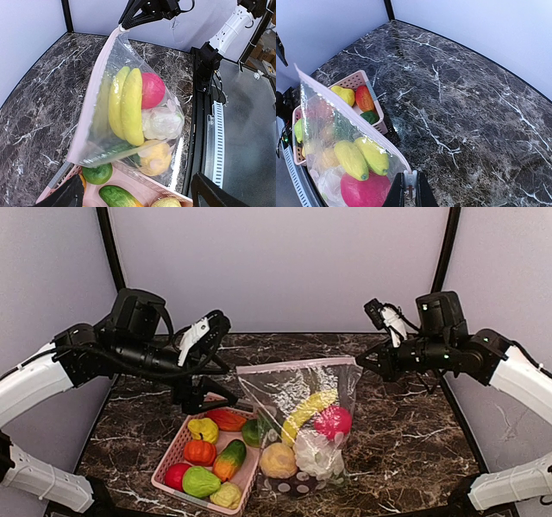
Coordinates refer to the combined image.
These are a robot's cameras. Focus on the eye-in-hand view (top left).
**whats the distance gripper tips -> the white cauliflower at (161, 123)
1) 18.4 cm
2) 35.9 cm**
1) 18.4 cm

**whats the distance gripper tips -> the pink-red fruit at (151, 88)
1) 41.5 cm
2) 20.9 cm
3) 82.2 cm**
2) 20.9 cm

**whats the distance gripper tips -> the yellow-orange ball at (155, 157)
1) 10.3 cm
2) 18.4 cm**
2) 18.4 cm

